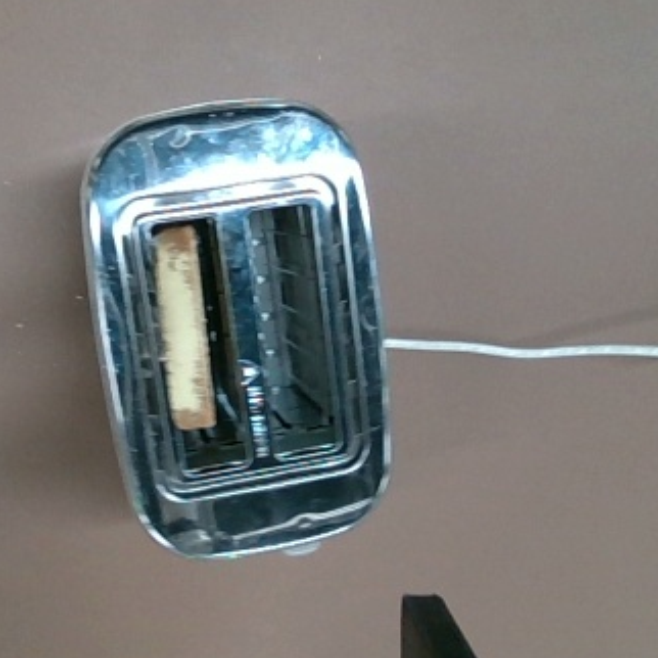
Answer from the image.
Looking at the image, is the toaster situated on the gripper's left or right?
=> right
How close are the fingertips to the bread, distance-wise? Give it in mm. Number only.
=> 266
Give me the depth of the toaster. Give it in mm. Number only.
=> 425
